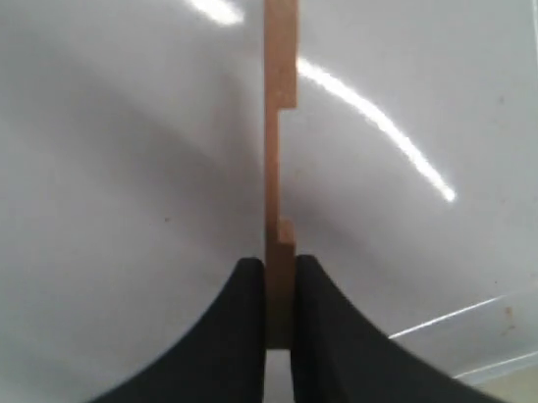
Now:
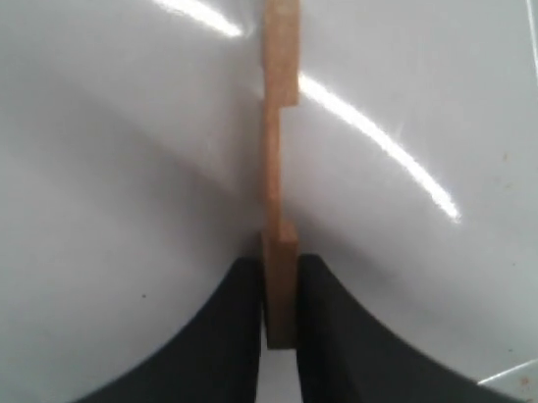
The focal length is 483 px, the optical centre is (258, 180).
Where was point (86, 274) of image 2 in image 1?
[111, 197]
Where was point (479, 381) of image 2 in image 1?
[466, 309]
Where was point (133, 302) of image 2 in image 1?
[153, 225]
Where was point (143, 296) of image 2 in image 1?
[163, 220]
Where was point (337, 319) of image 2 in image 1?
on the gripper
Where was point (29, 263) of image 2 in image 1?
[60, 184]
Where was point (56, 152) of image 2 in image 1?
[86, 81]
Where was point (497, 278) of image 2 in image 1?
[486, 213]
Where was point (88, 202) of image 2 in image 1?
[115, 129]
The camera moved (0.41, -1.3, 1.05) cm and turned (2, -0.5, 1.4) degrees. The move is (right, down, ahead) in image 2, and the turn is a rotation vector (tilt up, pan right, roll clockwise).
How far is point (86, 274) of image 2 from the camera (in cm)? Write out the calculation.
Match in image 1: (111, 197)
Lens distortion: small
With the camera's turn undone = (111, 197) rotated by (-2, 0.5, -1.4) degrees = (116, 217)
Disparity in y = 217 - 274 = -57 px
Pixels from centre = 217 - 180 = 37 px
Depth = (focal length * move down - pixels from centre * move ahead) / disparity = (483 * (-1.3) - 37 * 1.05) / (-57) = (-627.9 - 38.85) / (-57) = -666.75 / (-57) = 11.7 cm
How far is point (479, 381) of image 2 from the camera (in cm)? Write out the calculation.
Match in image 1: (466, 309)
Lens distortion: small
With the camera's turn undone = (466, 309) rotated by (-2, 0.5, -1.4) degrees = (476, 323)
Disparity in y = 323 - 381 = -58 px
Pixels from centre = 323 - 180 = 143 px
Depth = (focal length * move down - pixels from centre * move ahead) / disparity = (483 * (-1.3) - 143 * 1.05) / (-58) = (-627.9 - 150.15) / (-58) = -778.05 / (-58) = 13.4 cm
